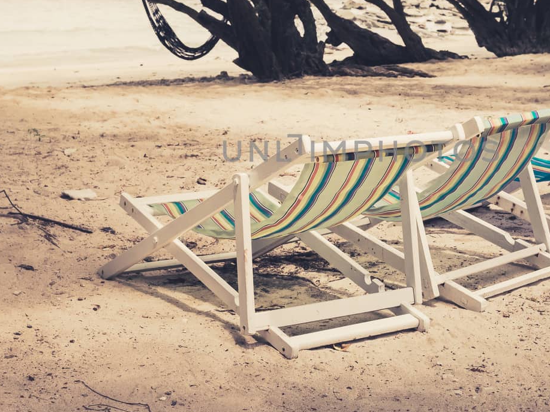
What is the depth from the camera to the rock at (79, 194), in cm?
526.6
